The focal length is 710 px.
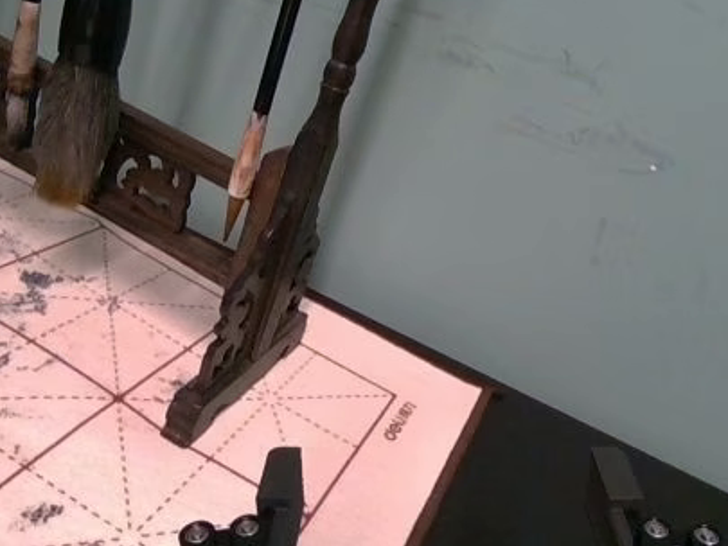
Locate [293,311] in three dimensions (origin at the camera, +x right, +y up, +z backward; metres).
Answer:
(-0.035, -0.019, -0.366)

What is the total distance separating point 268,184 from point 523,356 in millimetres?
206

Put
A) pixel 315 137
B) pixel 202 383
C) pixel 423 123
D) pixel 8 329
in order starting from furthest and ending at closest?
pixel 423 123 > pixel 8 329 > pixel 202 383 > pixel 315 137

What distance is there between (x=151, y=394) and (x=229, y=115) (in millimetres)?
186

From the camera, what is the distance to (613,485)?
5.83 inches

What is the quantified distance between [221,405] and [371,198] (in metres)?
0.159

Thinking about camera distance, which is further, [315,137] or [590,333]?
[590,333]

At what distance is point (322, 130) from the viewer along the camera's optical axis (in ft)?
0.930

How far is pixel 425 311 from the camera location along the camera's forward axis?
1.428 ft

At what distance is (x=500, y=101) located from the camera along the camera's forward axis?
0.379m

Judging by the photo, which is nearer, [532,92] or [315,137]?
[315,137]

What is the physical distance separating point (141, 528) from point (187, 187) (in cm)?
14.4

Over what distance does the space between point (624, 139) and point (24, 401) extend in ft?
1.018

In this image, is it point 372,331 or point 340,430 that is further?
point 372,331

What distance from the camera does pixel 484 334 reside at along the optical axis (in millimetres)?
429

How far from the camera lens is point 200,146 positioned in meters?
0.316

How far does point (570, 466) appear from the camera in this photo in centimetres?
37.2

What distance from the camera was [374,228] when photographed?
0.429 metres

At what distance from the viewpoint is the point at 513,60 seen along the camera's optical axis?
14.53 inches

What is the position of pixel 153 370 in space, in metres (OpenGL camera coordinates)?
(-0.099, -0.046, -0.343)

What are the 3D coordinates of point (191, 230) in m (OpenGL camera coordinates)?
(-0.082, 0.020, -0.344)

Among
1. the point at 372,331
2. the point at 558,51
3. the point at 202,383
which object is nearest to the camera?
the point at 202,383

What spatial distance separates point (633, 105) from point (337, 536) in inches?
10.01
